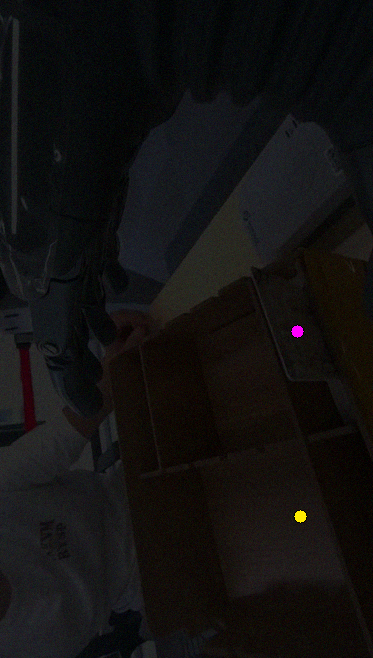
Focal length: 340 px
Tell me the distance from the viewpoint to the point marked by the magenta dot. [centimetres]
15.8 centimetres

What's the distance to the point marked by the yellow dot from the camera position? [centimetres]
21.6 centimetres

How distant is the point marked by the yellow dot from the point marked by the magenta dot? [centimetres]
13.6 centimetres

